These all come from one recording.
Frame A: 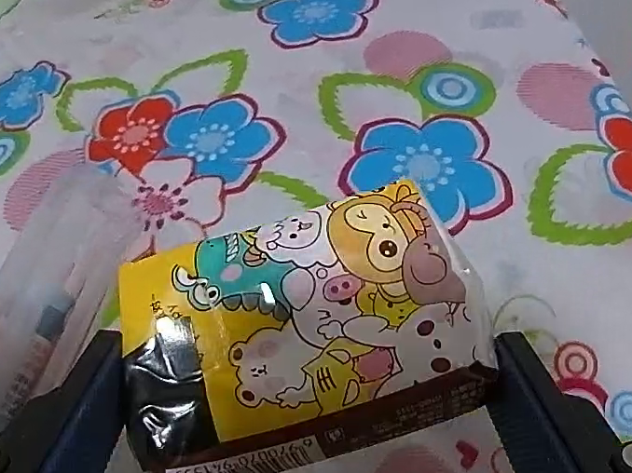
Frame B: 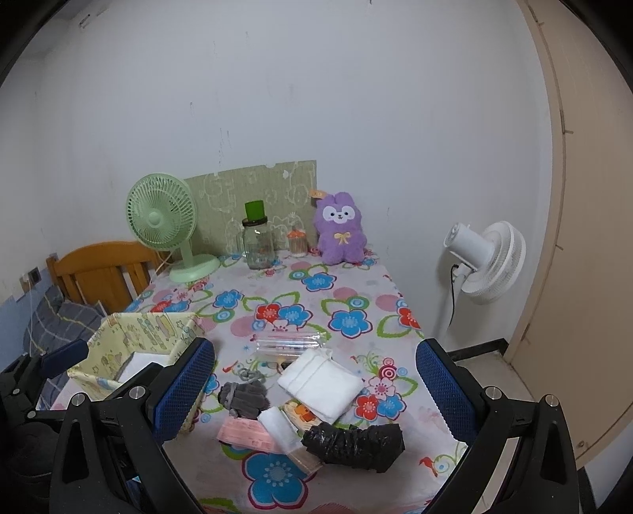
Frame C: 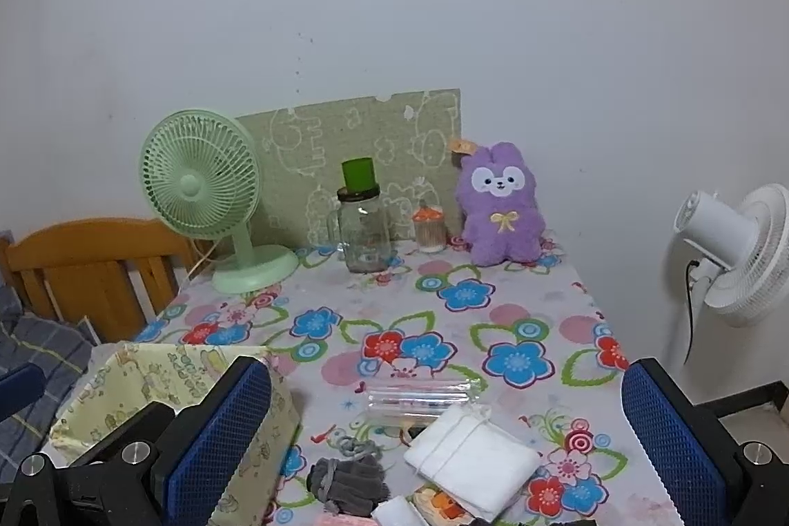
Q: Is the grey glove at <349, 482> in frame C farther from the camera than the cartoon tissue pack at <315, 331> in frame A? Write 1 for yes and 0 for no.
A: 1
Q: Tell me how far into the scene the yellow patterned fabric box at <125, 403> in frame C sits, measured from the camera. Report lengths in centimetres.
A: 33.5
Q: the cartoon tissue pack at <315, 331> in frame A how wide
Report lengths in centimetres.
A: 5.0
